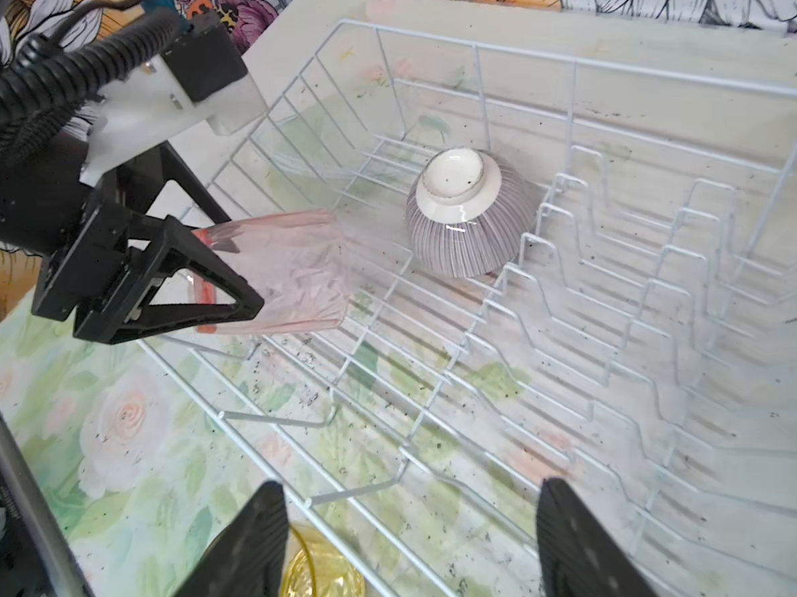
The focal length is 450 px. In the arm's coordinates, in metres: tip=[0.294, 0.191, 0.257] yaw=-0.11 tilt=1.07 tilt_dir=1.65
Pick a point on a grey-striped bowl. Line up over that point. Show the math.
Grey-striped bowl: pixel (469, 218)
Going straight down, the gripper lands at: (531, 540)
Error right in the picture ~ -0.010 m
Error up in the picture ~ 0.193 m
Picture right, in the arm's axes = (cos(yaw), sin(yaw)) = (cos(-0.11), sin(-0.11)) = (0.994, -0.110)
Picture up, in the arm's axes = (-sin(yaw), cos(yaw)) = (0.110, 0.994)
Move = error right * picture right + error up * picture up = -0.010 * (0.994, -0.110) + 0.193 * (0.110, 0.994) = (0.011, 0.193) m
Goal = tip + move = (0.294, 0.191) + (0.011, 0.193) = (0.305, 0.384) m
Distance to move = sqrt(0.011**2 + 0.193**2) = 0.193 m
Lined up already (within 0.02 m)? 0.193 >= 0.02, so no
